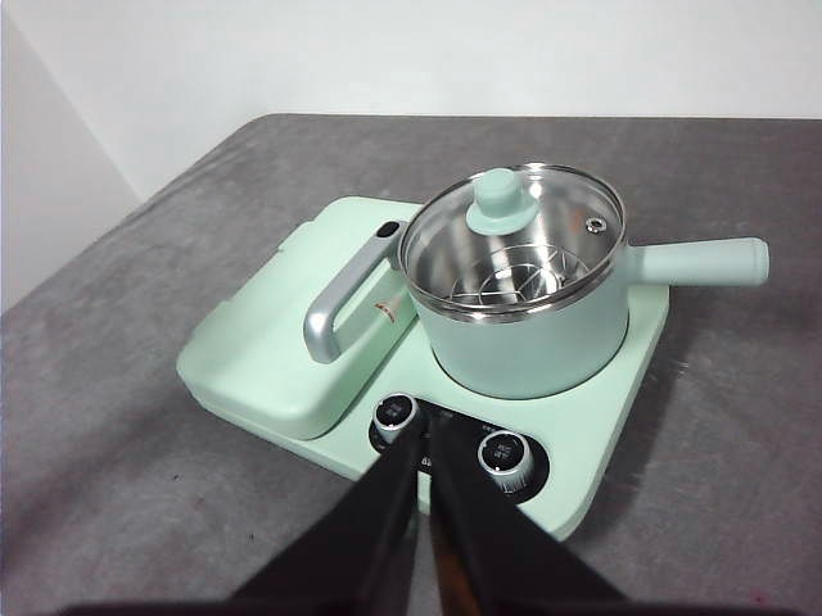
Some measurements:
Do you know how far the fingertips are from the lid at (514, 238)?
A) 0.09 meters
B) 0.28 meters
C) 0.49 meters
D) 0.16 meters
B
Do you know how far the fingertips are from the steamer at (527, 342)?
A) 0.53 meters
B) 0.25 meters
C) 0.12 meters
B
